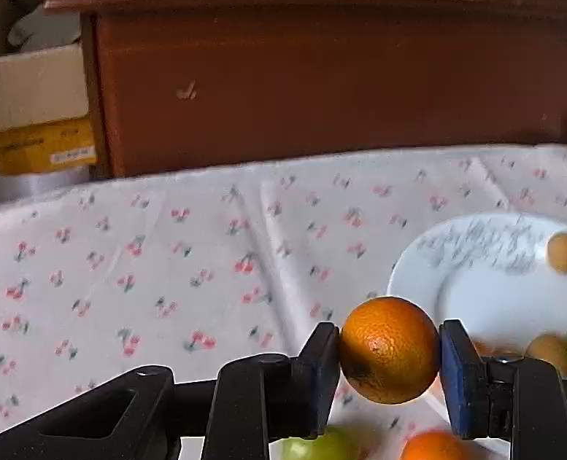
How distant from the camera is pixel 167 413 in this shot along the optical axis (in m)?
0.093

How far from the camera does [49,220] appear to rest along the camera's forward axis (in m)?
0.370

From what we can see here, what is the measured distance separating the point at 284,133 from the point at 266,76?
0.051 m

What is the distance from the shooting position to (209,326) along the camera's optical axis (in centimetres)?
31.1

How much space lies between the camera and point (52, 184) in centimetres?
53.9

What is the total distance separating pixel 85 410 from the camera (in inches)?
3.50

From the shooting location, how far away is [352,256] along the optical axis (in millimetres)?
358

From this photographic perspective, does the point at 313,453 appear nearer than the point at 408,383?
No

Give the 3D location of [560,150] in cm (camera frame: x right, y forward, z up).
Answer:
(25.4, 45.2, 7.3)

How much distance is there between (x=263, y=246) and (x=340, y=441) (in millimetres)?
157

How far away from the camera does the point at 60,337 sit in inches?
11.76

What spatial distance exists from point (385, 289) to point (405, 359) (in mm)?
202

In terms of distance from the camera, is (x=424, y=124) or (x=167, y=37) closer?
(x=167, y=37)

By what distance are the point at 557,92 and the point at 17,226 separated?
0.462 m

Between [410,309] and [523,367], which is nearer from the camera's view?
[523,367]

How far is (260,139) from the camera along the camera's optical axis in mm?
415

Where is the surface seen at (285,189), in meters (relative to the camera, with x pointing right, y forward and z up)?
(0.001, 0.406, 0.030)

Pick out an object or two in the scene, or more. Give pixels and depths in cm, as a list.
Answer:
- green fruit [320, 451]: 23.2 cm
- brown wooden cabinet [349, 65]: 38.4 cm
- cherry-print tablecloth [138, 254]: 35.3 cm
- cardboard box [28, 108]: 47.7 cm
- small orange [433, 458]: 22.5 cm
